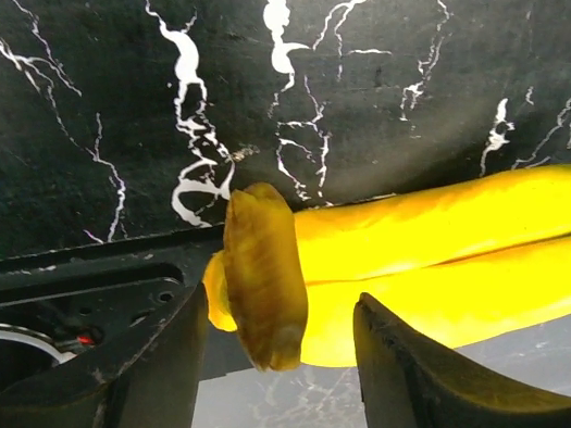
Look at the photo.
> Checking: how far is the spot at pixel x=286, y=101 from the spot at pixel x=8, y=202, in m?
0.117 m
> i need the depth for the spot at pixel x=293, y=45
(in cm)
16.6 cm
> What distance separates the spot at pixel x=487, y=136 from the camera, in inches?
8.3 in
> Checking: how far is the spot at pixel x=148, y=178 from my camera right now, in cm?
19.2 cm
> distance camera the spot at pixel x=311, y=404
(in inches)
14.5 in
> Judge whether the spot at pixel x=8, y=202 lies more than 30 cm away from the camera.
nope
